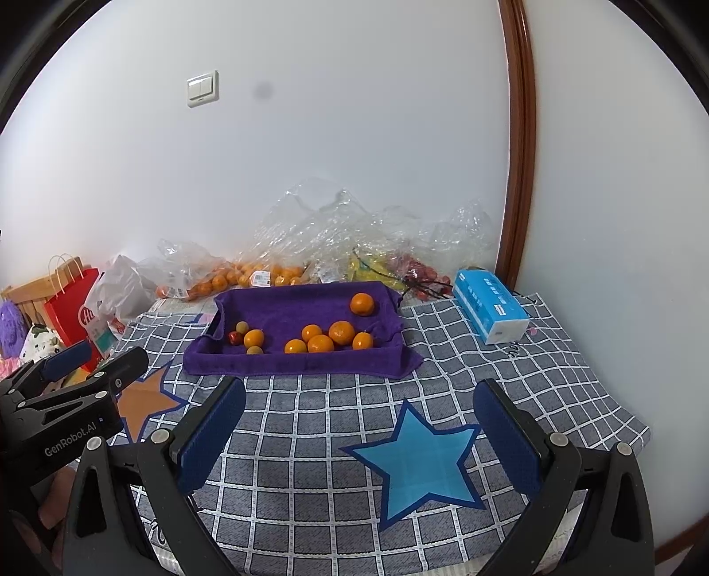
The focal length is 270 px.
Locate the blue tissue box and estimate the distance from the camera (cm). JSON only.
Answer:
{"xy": [490, 305], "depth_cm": 42.8}

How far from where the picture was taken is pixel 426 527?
201mm

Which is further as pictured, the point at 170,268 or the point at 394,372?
the point at 170,268

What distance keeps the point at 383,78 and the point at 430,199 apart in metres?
0.329

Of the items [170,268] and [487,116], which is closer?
[170,268]

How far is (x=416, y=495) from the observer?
0.767 feet

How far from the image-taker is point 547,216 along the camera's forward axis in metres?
0.525

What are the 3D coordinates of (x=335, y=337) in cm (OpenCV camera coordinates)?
(-3.9, 5.8, 43.4)

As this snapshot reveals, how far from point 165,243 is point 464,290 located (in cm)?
62.7

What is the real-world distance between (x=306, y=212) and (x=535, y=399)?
22.33 inches

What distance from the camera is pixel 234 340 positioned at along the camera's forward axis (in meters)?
0.433

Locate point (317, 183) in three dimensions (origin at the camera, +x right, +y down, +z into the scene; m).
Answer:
(-0.099, -0.279, 0.595)

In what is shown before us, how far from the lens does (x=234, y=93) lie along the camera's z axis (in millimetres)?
455

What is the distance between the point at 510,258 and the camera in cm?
69.0

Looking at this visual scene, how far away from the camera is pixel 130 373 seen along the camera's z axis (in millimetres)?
116

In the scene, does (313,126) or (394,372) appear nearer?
(394,372)

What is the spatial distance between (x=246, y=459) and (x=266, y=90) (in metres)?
0.710

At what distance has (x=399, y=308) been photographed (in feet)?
1.742
